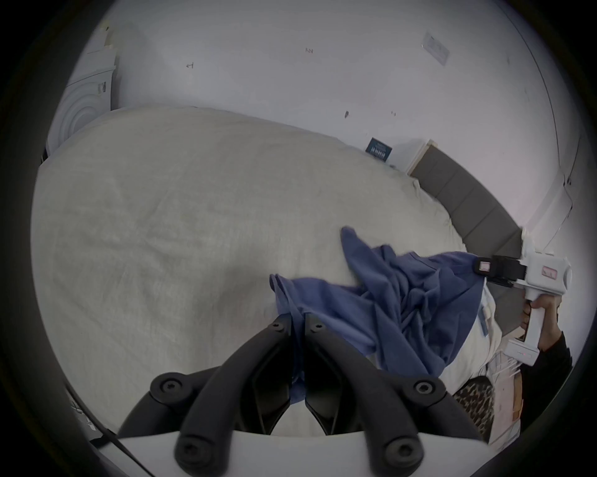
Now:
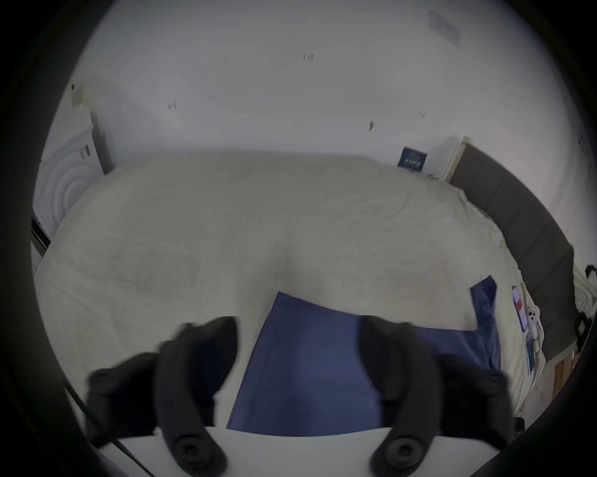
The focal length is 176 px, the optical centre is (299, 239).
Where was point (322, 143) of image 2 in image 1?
[304, 120]
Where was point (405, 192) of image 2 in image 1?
[361, 162]
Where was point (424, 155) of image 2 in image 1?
[390, 148]
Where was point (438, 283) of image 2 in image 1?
[371, 206]
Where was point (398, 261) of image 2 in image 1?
[339, 183]
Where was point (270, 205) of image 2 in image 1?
[254, 138]
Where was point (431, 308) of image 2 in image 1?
[362, 213]
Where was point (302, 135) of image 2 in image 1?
[289, 111]
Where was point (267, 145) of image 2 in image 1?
[259, 113]
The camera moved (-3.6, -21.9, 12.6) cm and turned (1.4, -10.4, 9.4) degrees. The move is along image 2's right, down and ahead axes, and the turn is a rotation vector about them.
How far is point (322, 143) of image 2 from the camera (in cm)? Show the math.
Match in image 1: (304, 120)
Lens distortion: too large to triangulate
Depth by eye ~ 76.3 cm
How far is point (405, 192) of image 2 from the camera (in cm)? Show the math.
Match in image 1: (361, 162)
Lens distortion: too large to triangulate
Depth by eye ~ 56.2 cm
